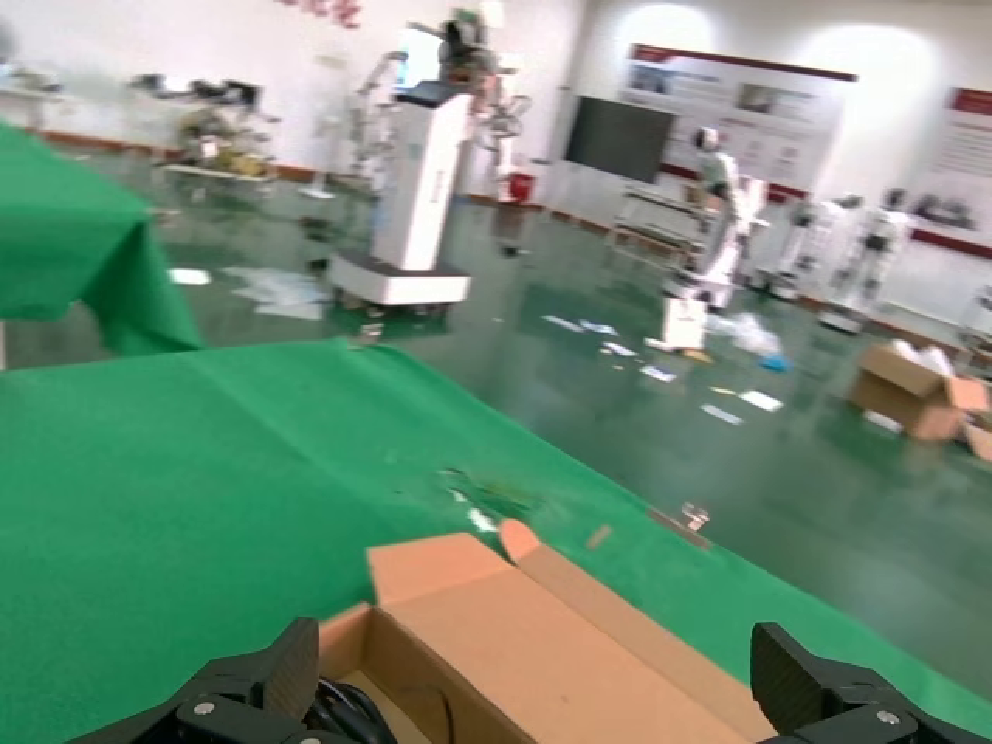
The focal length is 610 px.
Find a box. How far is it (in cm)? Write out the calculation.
Location: (927, 402)
Edge pixels: (906, 431), (930, 369)
Apparent size = sqrt((930 - 906)^2 + (431 - 369)^2) = 66 px
Physical size ≈ 37.6 cm
Depth = focal length * physical size / apparent size = 610 * 37.6 / 66 = 347.5 cm
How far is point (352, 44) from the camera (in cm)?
523.1
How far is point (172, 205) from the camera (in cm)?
399.9
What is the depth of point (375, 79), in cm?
530.5
